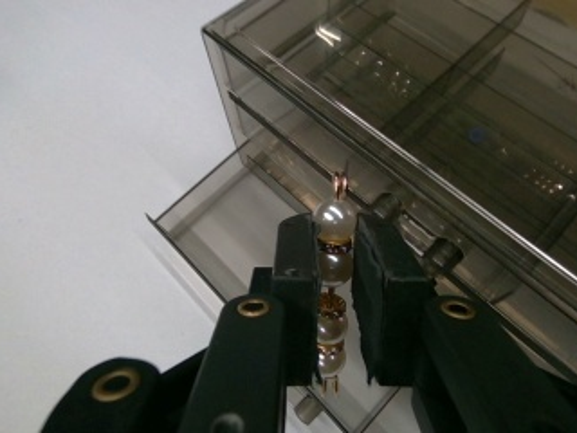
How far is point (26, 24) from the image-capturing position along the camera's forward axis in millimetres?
330

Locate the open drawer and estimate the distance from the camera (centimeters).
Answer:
[219,217], 23.8 centimeters

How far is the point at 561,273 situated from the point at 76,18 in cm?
38.0

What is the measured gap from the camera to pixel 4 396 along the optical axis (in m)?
0.206

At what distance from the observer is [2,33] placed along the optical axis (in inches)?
12.89

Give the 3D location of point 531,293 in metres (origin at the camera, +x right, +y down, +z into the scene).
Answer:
(0.074, 0.023, 0.118)

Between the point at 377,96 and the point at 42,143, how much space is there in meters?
0.234

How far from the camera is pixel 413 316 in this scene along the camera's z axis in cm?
7.2

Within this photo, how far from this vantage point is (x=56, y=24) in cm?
32.7

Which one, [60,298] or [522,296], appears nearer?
[522,296]

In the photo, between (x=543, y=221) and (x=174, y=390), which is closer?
(x=174, y=390)

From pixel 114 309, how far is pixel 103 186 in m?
0.082

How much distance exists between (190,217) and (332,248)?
0.160 metres

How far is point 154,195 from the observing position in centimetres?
24.9

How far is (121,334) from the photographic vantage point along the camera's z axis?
214mm

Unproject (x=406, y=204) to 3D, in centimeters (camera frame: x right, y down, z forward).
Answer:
(4.1, -0.4, 13.6)

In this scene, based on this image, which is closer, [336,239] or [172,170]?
[336,239]

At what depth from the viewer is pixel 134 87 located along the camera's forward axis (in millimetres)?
289
